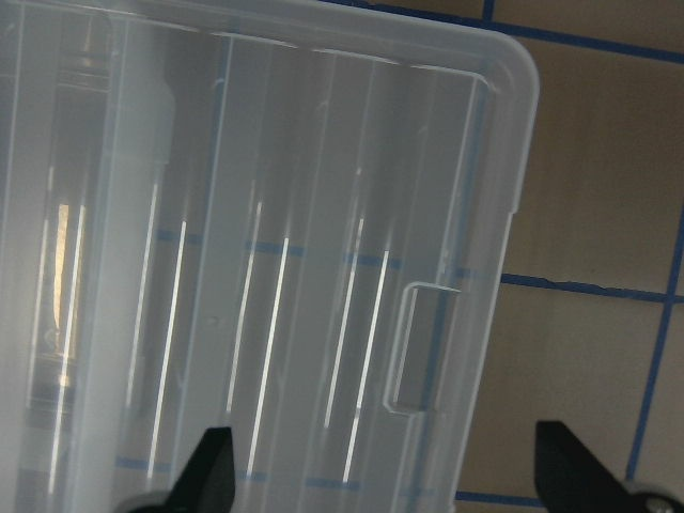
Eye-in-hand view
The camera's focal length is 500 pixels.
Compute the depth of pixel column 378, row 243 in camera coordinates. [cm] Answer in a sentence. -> From the lens, pixel column 378, row 243 is about 49.3 cm away.
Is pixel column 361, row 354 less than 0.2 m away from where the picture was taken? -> No
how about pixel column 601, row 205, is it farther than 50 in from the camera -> No
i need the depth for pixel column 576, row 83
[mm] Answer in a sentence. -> Along the camera's viewing axis, pixel column 576, row 83 is 484 mm out.
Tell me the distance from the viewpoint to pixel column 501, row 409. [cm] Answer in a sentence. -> Pixel column 501, row 409 has a depth from the camera of 52.2 cm.
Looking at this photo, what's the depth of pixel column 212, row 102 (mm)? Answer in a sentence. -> Looking through the camera, pixel column 212, row 102 is about 466 mm away.
